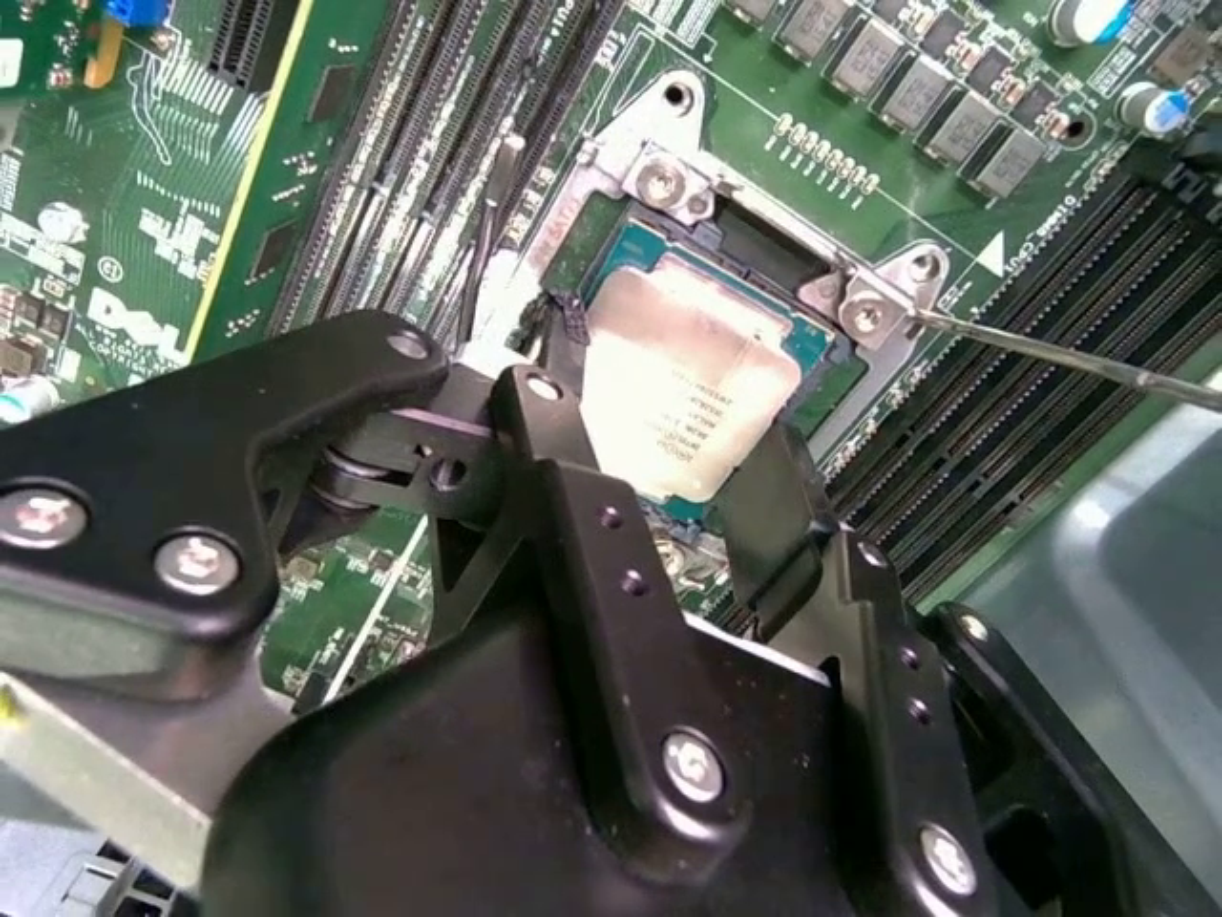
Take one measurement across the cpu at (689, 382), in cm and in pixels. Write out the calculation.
True span ≈ 4.2 cm
Endpoints: (591, 322), (765, 429)
Span in pixels = √((765 − 591)² + (429 − 322)²) = 204 px
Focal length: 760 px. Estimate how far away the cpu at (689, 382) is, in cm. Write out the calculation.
Depth = focal length × true span ÷ span in pixels = 760 × 4.2 ÷ 204 = 15.6 cm
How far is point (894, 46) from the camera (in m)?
0.122
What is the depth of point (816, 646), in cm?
10.7
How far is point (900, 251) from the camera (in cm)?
14.3
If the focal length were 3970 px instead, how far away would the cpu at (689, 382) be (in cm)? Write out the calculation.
Depth = focal length × true span ÷ span in pixels = 3970 × 4.2 ÷ 204 = 81.7 cm
